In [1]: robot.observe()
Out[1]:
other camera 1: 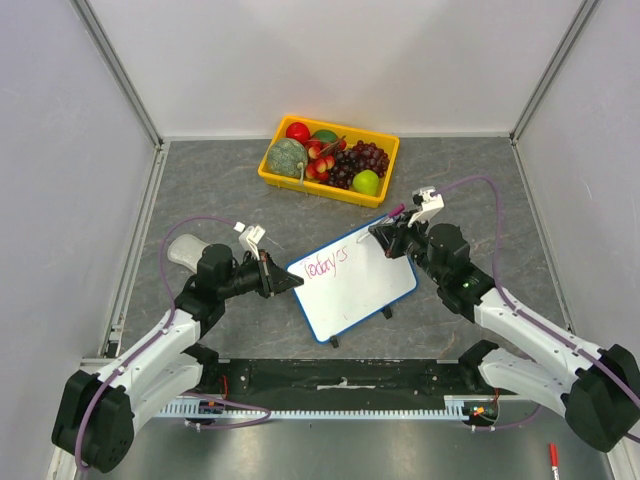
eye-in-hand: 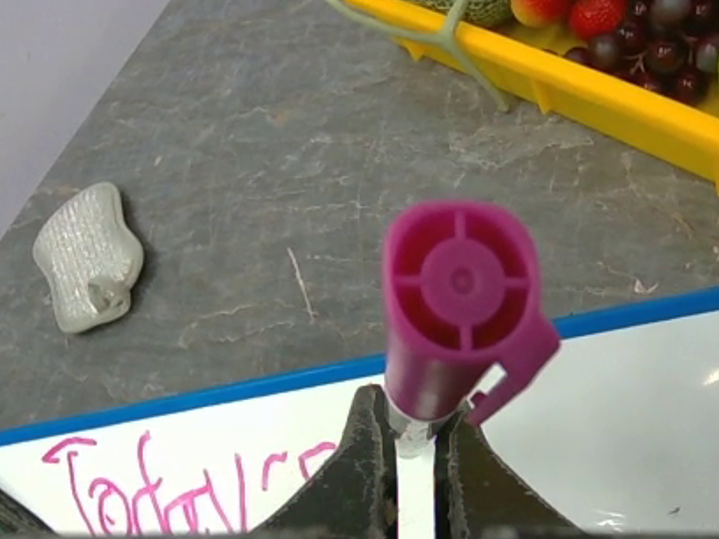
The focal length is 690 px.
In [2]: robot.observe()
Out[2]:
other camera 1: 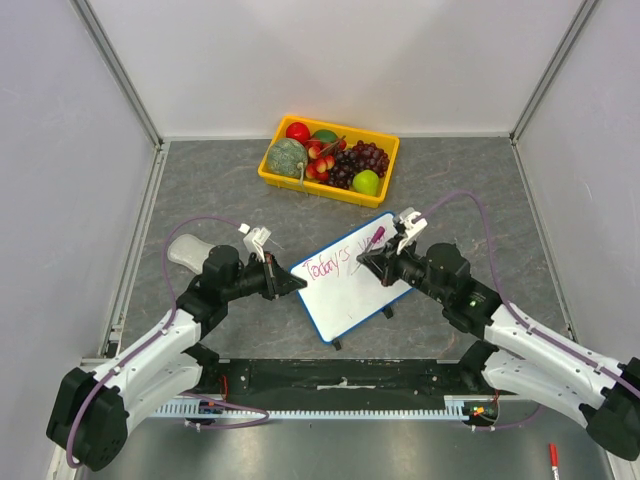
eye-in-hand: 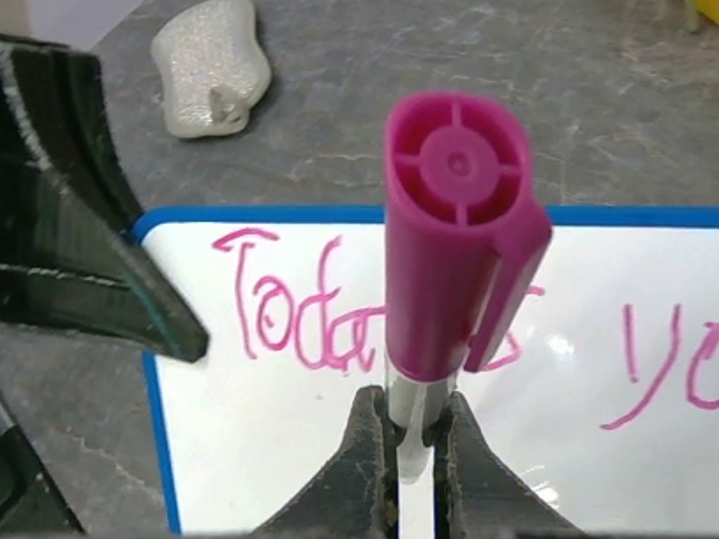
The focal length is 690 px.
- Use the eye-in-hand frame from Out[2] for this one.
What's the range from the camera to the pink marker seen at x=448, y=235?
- 5.5cm
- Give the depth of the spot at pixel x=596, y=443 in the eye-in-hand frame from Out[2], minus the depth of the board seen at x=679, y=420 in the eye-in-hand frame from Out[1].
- 3.5cm
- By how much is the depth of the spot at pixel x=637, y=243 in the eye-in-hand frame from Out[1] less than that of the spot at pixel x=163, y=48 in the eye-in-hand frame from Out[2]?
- 23.1cm
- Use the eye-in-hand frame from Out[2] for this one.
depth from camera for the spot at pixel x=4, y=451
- 44.6cm
